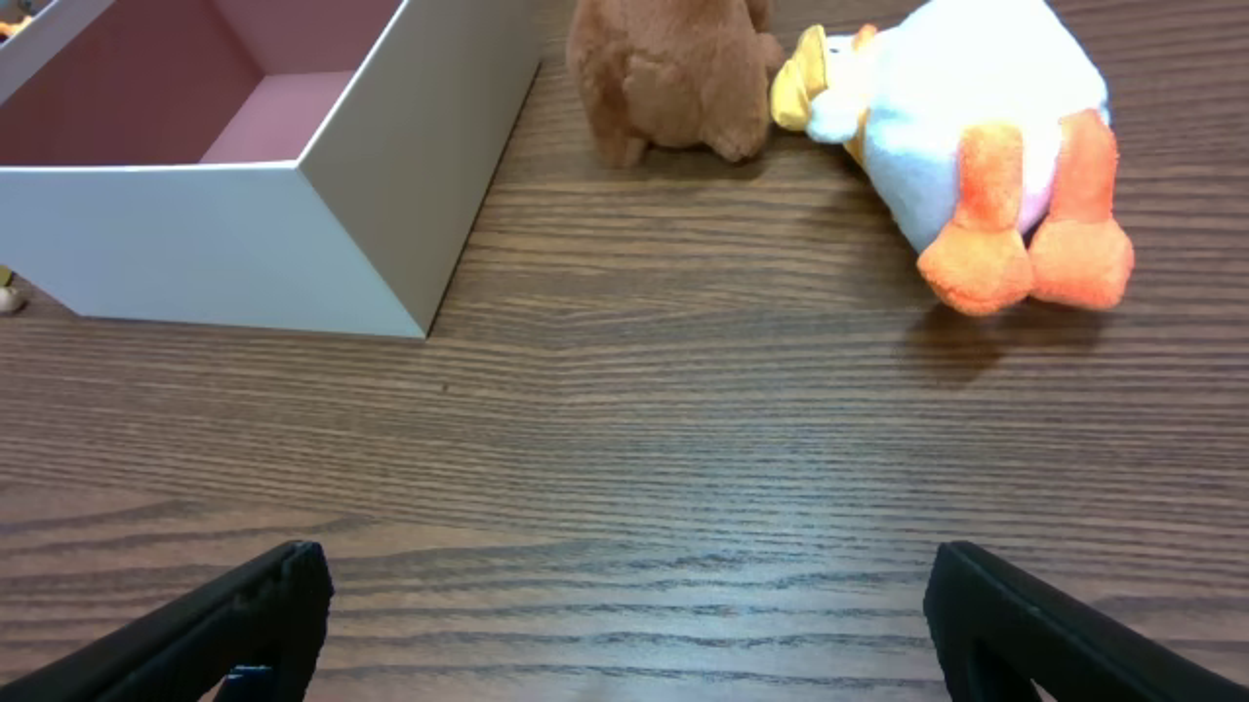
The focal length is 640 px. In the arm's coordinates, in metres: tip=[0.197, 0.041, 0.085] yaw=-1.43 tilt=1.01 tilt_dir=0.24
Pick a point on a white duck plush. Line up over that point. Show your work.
White duck plush: at (976, 117)
Going straight down, the gripper lands at: (673, 663)
Gap right in the picture: about 0.100 m
Gap up in the picture: about 0.137 m
Picture right, in the arm's axes = (cos(yaw), sin(yaw)) = (cos(-1.43), sin(-1.43)) = (0.140, -0.990)
Picture up, in the arm's axes = (-sin(yaw), cos(yaw)) = (0.990, 0.140)
Move = gap right * picture right + gap up * picture up = 0.100 * (0.140, -0.990) + 0.137 * (0.990, 0.140) = (0.150, -0.080) m
Target = tip + move = (0.197, 0.041) + (0.150, -0.080) = (0.347, -0.039) m
Length of the move = sqrt(0.150^2 + (-0.080)^2) = 0.170 m
Lined up before moving (within 0.02 m)? 0.170 >= 0.02, so no
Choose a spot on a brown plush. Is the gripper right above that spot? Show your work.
Brown plush: at (672, 71)
Going straight down, the gripper lands at: (673, 663)
Gap right in the picture: about 0.011 m
Gap up in the picture: about 0.201 m
Picture right, in the arm's axes = (cos(yaw), sin(yaw)) = (cos(-1.43), sin(-1.43)) = (0.140, -0.990)
Picture up, in the arm's axes = (-sin(yaw), cos(yaw)) = (0.990, 0.140)
Move = gap right * picture right + gap up * picture up = 0.011 * (0.140, -0.990) + 0.201 * (0.990, 0.140) = (0.201, 0.017) m
Target = tip + move = (0.197, 0.041) + (0.201, 0.017) = (0.398, 0.058) m
Length of the move = sqrt(0.201^2 + 0.017^2) = 0.202 m
Lined up (within 0.02 m)? 0.202 >= 0.02, so no
